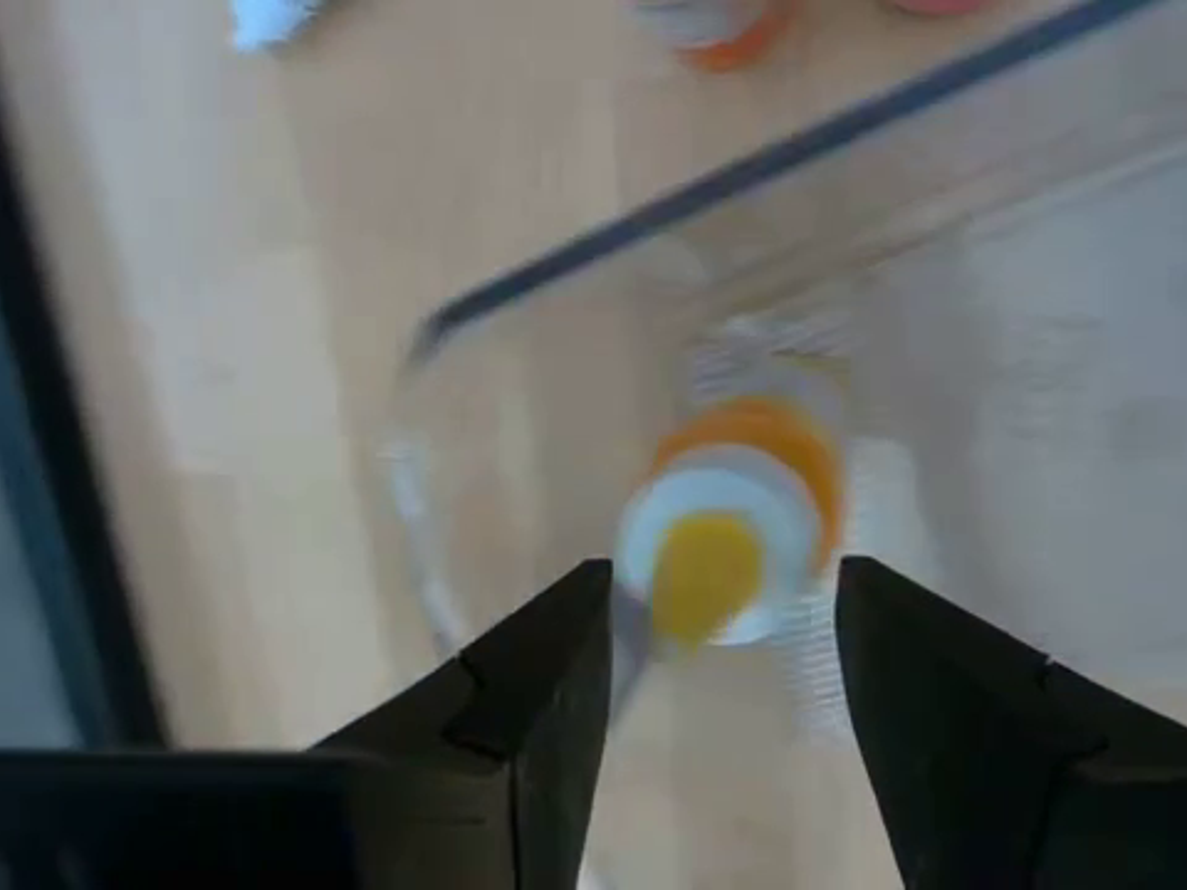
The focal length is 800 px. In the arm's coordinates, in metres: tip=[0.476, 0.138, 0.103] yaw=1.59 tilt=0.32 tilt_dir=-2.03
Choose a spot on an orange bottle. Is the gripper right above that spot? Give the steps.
Orange bottle: pixel (733, 515)
Where the gripper would land: (734, 593)
Offset right in the picture ~ -0.001 m
Offset up in the picture ~ 0.010 m
Picture right, in the arm's axes = (cos(yaw), sin(yaw)) = (cos(1.59), sin(1.59)) = (-0.019, 1.000)
Picture up, in the arm's axes = (-sin(yaw), cos(yaw)) = (-1.000, -0.019)
Move = offset right * picture right + offset up * picture up = -0.001 * (-0.019, 1.000) + 0.010 * (-1.000, -0.019) = (-0.010, -0.001) m
Target = tip + move = (0.476, 0.138) + (-0.010, -0.001) = (0.466, 0.137) m
Distance to move = sqrt((-0.010)**2 + (-0.001)**2) = 0.010 m
Lined up (within 0.02 m)? 0.010 < 0.02, so yes
